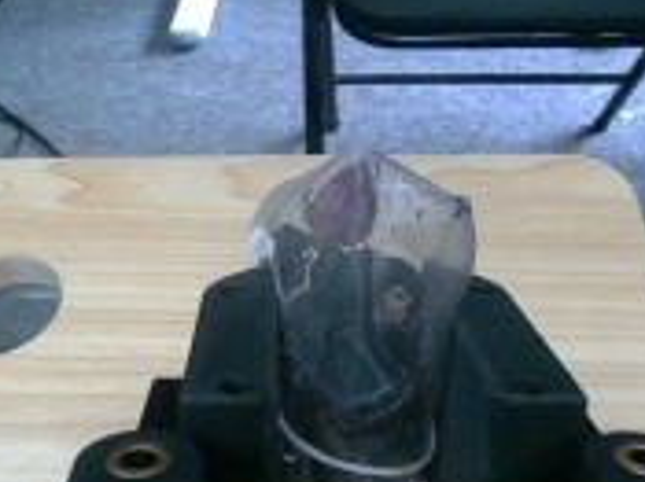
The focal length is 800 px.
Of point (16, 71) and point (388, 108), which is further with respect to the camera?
point (16, 71)

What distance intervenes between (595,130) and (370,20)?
0.68 meters

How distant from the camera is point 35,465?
0.26 metres

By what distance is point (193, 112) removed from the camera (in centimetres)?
135.5

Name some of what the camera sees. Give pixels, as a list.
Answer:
- small clear packet (363, 318)

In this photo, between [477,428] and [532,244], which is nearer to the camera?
[477,428]

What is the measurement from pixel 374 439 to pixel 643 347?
0.721 ft

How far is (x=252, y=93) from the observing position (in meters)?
1.38

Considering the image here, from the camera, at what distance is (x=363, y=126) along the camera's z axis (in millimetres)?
1344

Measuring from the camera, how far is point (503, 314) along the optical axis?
0.09 meters

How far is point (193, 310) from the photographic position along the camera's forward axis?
297 mm

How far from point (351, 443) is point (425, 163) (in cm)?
26.8

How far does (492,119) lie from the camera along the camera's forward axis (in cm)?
134.5

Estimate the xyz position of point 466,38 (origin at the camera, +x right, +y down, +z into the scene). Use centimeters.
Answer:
(13.2, -18.7, 76.9)

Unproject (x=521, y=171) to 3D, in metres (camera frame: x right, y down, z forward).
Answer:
(0.082, -0.029, 0.344)

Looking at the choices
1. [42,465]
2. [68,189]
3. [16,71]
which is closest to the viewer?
[42,465]

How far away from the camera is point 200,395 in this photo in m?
0.07
